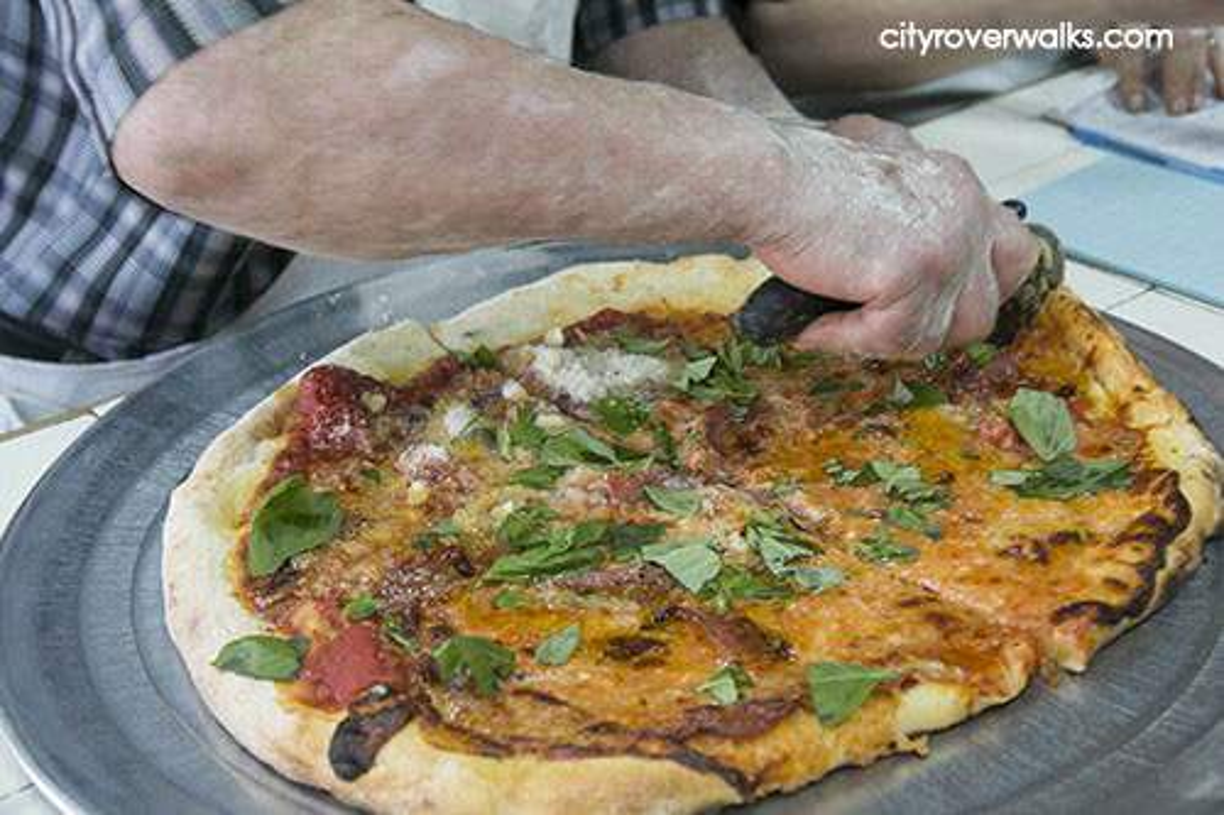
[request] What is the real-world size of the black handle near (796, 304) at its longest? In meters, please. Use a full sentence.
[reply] The longest visible dimension of the black handle near (796, 304) is 0.14 metres.
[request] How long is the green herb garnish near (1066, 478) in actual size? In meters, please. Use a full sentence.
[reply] Measured end to end, the green herb garnish near (1066, 478) is approximately 0.06 metres.
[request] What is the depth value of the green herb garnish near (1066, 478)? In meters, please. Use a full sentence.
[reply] Relative to the camera, the green herb garnish near (1066, 478) sits at a depth of 1.26 metres.
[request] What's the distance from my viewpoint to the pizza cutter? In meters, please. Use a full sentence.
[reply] Relative to the camera, the pizza cutter sits at a depth of 1.29 metres.
